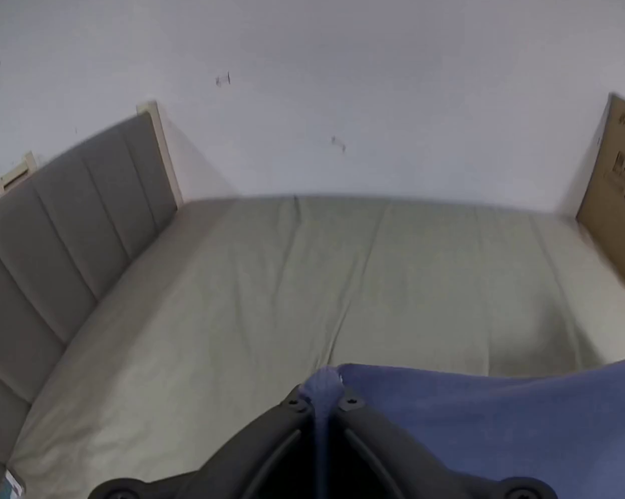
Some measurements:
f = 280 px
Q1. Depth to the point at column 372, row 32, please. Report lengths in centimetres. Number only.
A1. 60.5

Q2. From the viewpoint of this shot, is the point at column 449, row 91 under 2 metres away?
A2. Yes.

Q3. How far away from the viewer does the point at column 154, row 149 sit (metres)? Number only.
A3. 0.799

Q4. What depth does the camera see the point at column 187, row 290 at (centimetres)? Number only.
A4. 59.5

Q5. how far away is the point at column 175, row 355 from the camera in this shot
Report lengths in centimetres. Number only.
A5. 45.8

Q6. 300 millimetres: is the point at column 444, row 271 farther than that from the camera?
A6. Yes.

